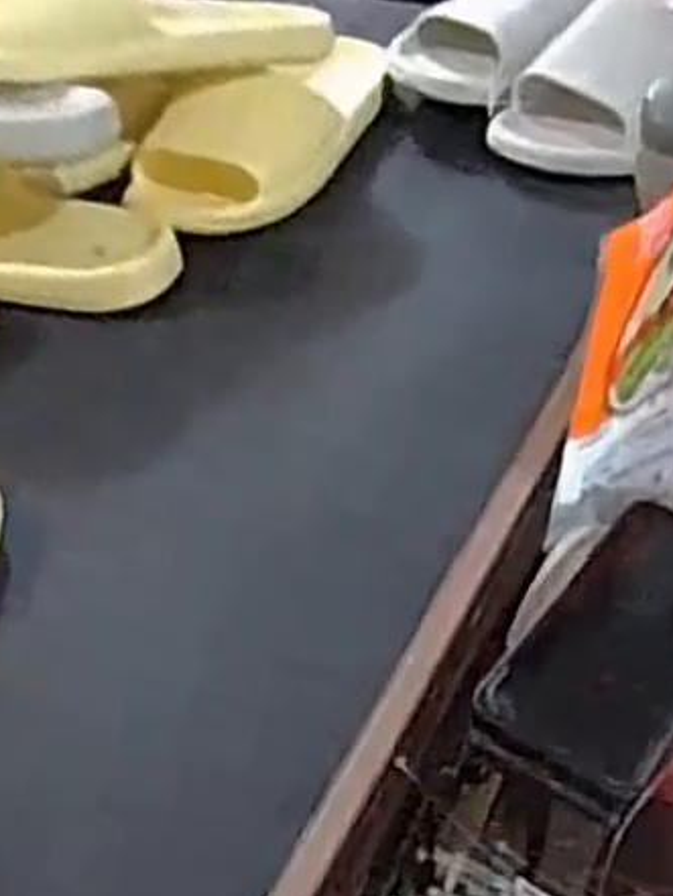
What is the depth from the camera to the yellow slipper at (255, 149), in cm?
83.3
